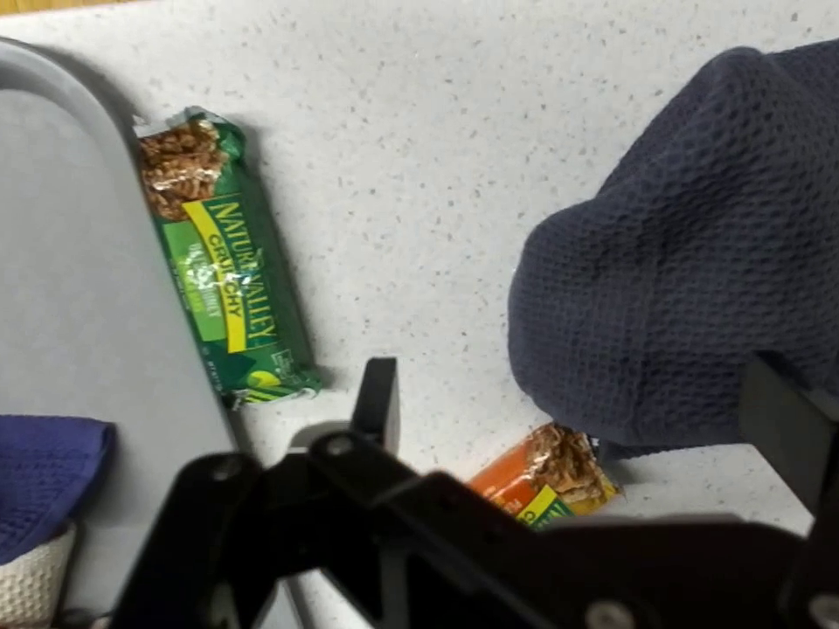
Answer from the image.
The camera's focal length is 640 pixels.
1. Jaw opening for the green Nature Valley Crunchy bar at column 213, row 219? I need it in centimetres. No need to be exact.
Around 4 cm across.
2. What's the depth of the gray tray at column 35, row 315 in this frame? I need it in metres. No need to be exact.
Approximately 0.30 m.
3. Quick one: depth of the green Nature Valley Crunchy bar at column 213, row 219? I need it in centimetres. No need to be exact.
26 cm from the camera.
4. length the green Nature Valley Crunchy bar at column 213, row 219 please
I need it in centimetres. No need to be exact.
I make the green Nature Valley Crunchy bar at column 213, row 219 about 13 cm.
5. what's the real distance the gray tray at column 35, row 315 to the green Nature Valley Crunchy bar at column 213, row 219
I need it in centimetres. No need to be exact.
Around 11 cm, point to point.
